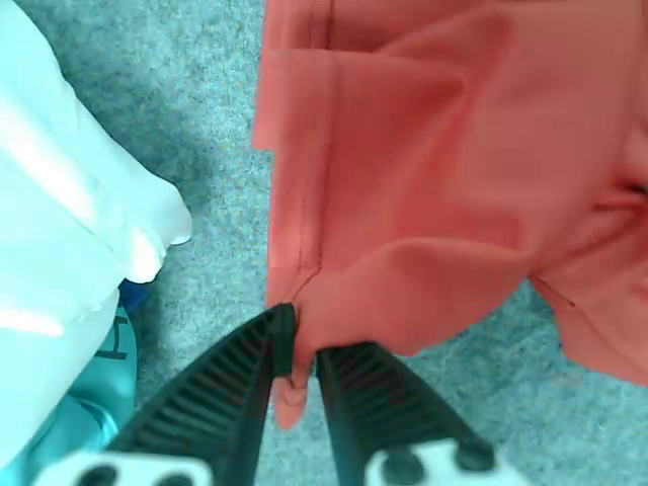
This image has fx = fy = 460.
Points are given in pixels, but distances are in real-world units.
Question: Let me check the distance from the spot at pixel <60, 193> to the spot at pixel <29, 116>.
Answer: approx 26 millimetres

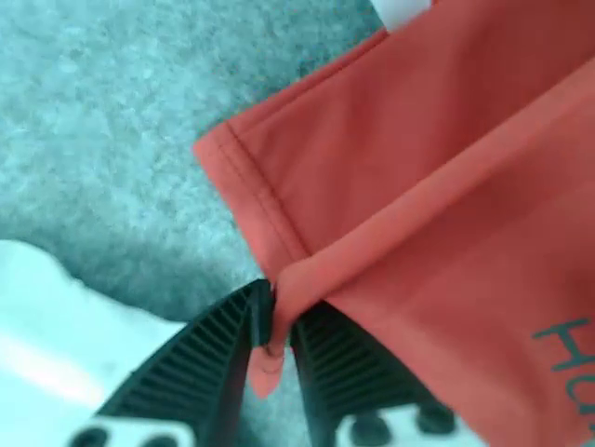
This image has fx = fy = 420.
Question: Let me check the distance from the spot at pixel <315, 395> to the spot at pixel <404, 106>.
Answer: approx 96 millimetres

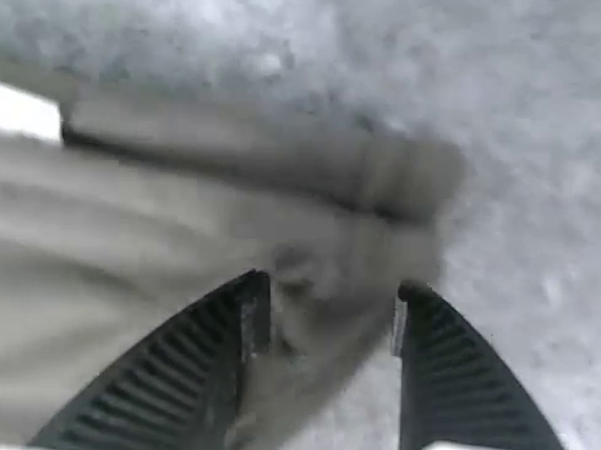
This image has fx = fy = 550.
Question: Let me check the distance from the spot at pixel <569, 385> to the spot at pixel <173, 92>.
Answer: approx 133 millimetres

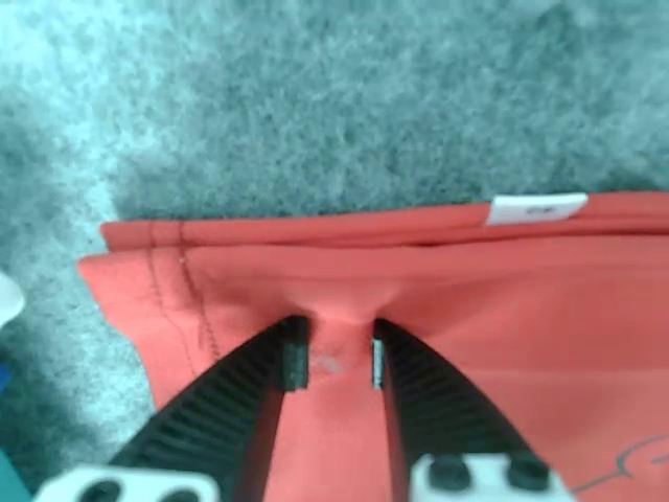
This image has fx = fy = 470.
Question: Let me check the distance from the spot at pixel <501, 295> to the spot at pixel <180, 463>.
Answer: approx 80 millimetres

